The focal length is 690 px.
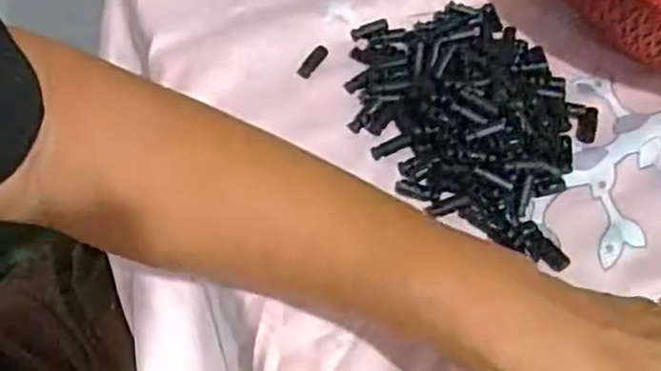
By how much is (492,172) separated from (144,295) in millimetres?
231

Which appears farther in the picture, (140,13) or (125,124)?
(140,13)

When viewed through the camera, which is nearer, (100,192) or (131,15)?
(100,192)

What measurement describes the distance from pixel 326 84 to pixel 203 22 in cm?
9.4

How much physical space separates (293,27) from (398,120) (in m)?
0.100

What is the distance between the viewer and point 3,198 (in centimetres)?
29.4

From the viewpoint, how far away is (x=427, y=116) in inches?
15.99

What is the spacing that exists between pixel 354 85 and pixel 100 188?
20.0 cm

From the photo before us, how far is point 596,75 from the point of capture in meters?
0.464

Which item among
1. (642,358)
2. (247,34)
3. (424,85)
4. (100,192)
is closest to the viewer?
(642,358)

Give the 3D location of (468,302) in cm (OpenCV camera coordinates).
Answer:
(5.0, 4.2, 25.1)

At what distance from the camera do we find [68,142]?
0.876ft

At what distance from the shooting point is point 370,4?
46.7 centimetres

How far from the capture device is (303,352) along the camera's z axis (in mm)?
341

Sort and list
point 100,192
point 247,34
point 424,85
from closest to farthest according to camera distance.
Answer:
point 100,192, point 424,85, point 247,34

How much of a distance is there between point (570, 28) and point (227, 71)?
0.242 m

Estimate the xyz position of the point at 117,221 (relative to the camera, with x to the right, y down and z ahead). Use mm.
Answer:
(-89, 15, 290)

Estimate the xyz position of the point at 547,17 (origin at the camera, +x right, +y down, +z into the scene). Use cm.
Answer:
(15.3, -11.9, 49.0)

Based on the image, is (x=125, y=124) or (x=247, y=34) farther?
(x=247, y=34)

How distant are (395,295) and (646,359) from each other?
94 mm

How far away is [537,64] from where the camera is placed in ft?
1.471

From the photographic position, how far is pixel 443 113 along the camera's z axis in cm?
40.2

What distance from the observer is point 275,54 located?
0.444 m
